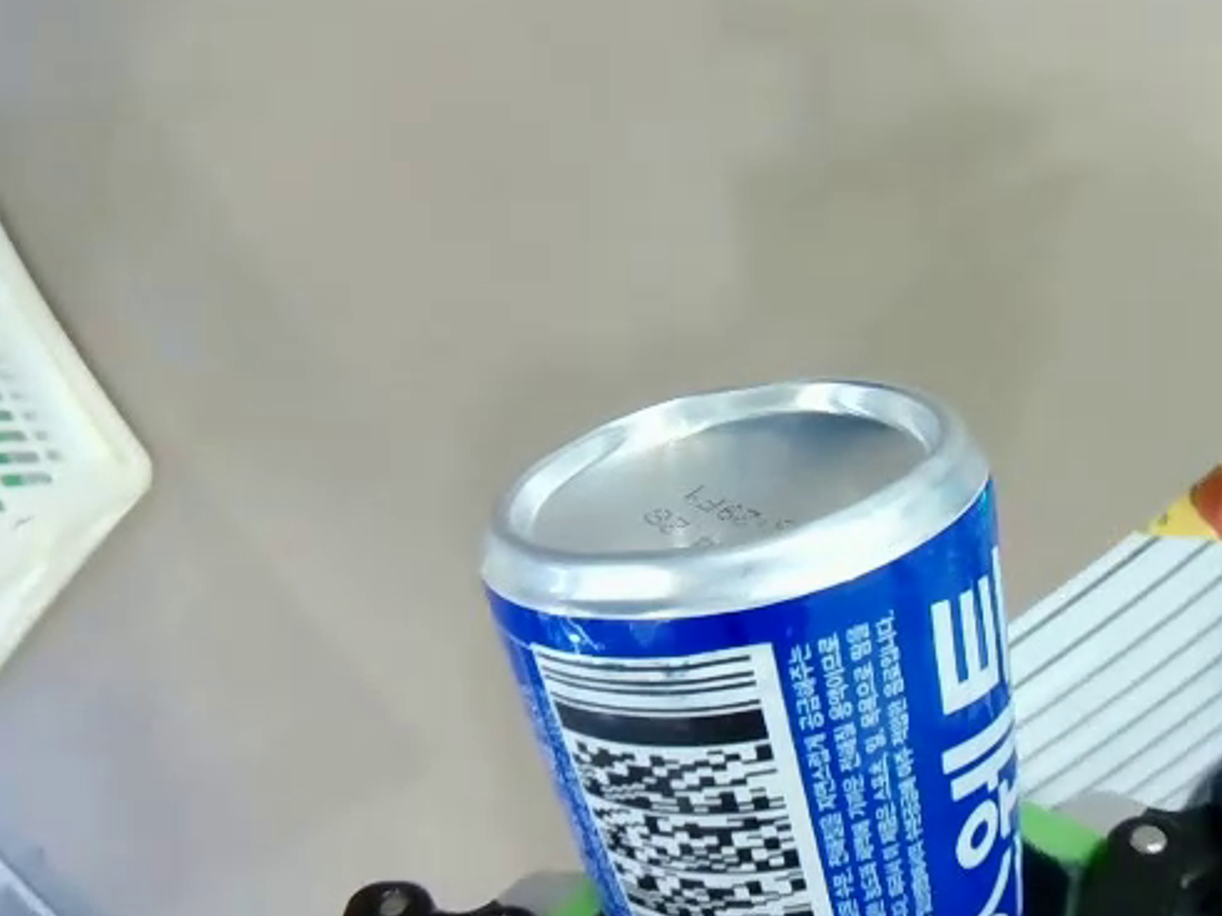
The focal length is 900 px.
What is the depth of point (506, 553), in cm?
8.5
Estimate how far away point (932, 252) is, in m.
0.376
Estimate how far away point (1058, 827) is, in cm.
10.1
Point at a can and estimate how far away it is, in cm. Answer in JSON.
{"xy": [762, 675], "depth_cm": 7.6}
